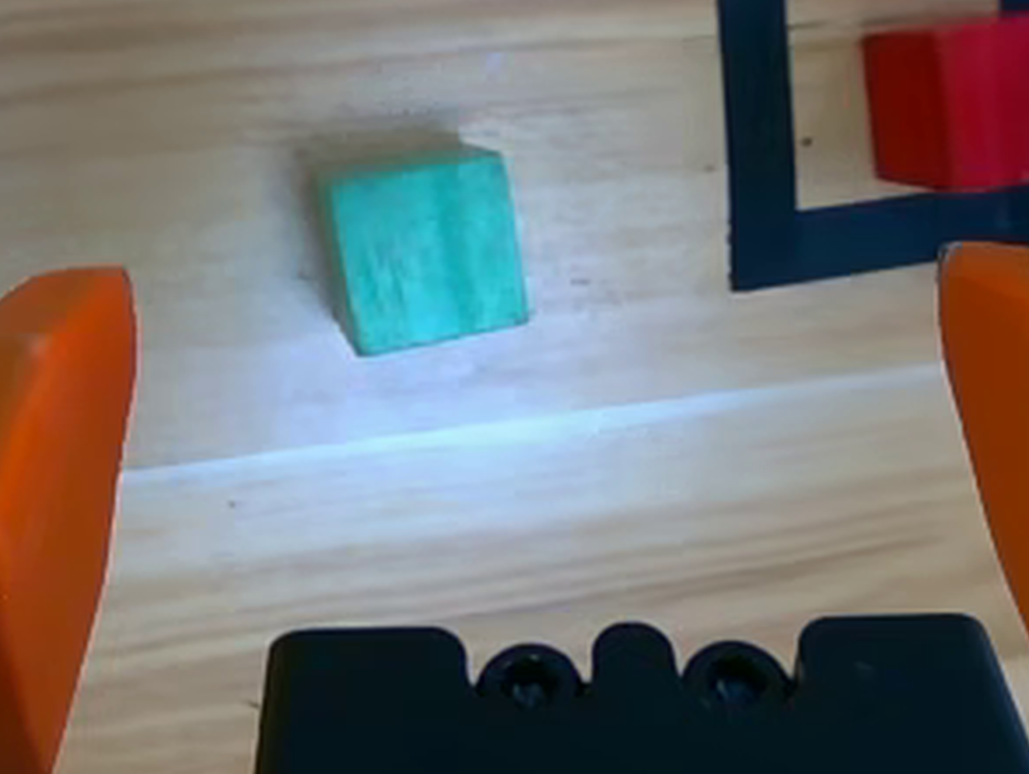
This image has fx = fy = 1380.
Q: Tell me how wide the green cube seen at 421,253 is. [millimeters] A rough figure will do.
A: Approx. 41 mm
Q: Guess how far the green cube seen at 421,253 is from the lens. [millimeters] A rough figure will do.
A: Approx. 312 mm
